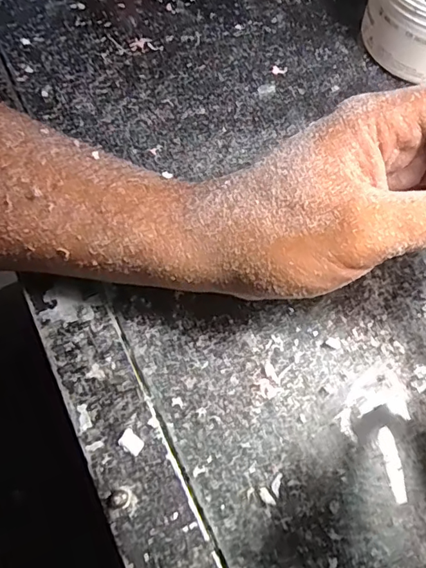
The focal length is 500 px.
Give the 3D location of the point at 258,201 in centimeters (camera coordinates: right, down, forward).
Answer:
(1.7, -3.1, 17.7)

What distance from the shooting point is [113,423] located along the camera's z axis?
9.47 inches

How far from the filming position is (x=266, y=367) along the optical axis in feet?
0.789

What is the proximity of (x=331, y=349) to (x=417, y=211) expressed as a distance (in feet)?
0.343

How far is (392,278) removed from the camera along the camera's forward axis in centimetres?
25.5

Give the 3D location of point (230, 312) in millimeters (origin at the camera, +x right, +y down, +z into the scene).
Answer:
(10, 13, 254)

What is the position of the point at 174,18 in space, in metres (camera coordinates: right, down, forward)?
(-0.026, -0.183, 0.326)

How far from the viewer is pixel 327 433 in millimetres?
232

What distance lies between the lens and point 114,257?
207 mm

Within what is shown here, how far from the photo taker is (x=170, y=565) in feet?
0.724

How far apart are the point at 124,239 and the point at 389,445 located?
5.90 inches

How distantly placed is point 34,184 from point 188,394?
11.3 cm

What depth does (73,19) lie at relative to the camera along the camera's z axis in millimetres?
329

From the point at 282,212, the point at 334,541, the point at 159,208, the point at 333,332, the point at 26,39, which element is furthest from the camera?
the point at 26,39

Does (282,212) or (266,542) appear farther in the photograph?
(266,542)

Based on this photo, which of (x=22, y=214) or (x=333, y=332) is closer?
(x=22, y=214)

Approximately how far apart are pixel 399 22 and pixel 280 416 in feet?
0.776

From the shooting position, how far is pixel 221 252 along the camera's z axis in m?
0.186

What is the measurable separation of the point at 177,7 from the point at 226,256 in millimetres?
235

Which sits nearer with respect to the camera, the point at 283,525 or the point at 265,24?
the point at 283,525

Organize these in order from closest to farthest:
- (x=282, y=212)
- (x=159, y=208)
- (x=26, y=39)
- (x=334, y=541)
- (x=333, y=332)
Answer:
(x=282, y=212), (x=159, y=208), (x=334, y=541), (x=333, y=332), (x=26, y=39)

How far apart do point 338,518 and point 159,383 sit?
0.317 ft

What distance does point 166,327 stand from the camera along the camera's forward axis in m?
0.251
